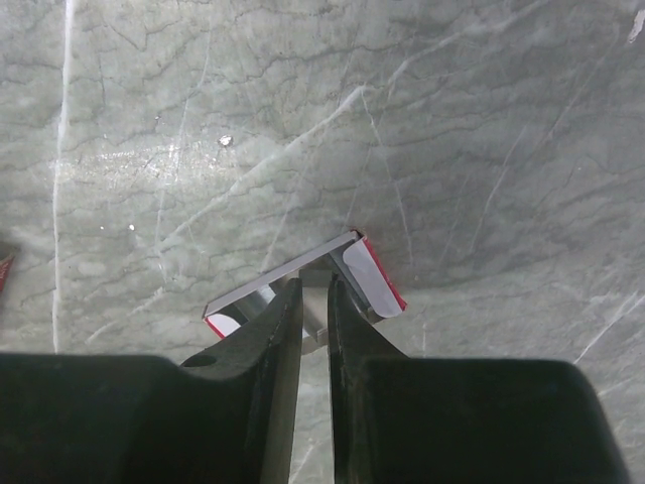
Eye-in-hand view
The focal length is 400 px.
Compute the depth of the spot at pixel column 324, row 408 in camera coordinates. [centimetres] It's roughly 19.5 centimetres from the lens.
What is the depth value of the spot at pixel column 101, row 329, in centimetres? About 16.3 centimetres from the camera.
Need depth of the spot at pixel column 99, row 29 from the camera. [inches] I'd estimate 4.3 inches.
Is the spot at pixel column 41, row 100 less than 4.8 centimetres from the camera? No
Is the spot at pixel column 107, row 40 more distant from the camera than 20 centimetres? No
